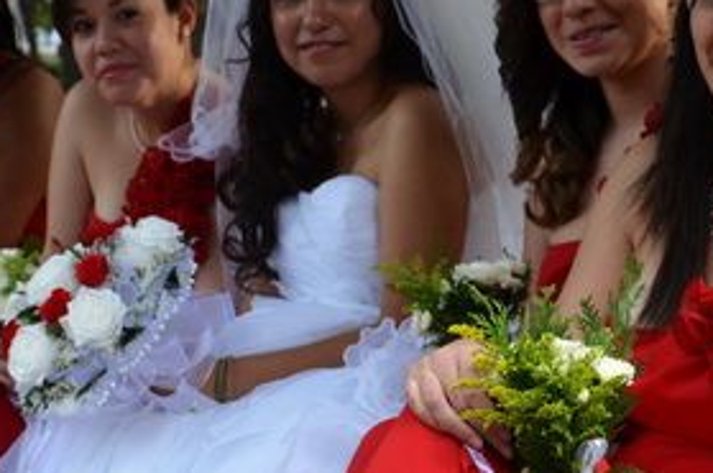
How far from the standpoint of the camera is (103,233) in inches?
173

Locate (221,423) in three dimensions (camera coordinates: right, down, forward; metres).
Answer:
(-0.29, 0.39, 3.69)

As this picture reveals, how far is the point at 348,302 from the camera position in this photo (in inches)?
159

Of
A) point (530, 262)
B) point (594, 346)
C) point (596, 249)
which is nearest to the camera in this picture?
point (594, 346)

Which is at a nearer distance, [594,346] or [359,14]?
[594,346]

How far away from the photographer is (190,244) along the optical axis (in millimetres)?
4189

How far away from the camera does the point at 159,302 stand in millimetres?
3798

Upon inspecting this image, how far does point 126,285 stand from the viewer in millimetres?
3791

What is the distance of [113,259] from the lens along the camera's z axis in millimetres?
3812

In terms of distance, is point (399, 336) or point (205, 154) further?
point (205, 154)

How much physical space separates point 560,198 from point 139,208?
1.07 m

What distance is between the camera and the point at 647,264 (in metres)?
3.19

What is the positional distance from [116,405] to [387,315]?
0.65 metres

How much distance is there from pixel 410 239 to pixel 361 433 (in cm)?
62

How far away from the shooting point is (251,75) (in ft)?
14.1

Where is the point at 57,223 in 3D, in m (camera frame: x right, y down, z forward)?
(-0.80, -0.03, 4.68)

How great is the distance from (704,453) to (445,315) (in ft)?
2.16

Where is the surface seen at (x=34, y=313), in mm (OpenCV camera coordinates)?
(-703, 167, 3811)

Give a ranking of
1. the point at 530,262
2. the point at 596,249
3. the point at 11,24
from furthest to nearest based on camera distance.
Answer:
the point at 11,24, the point at 530,262, the point at 596,249

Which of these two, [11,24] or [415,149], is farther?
[11,24]

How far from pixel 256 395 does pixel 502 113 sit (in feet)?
3.15

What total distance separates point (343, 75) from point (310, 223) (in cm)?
36

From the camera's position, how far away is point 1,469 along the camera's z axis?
3934 millimetres
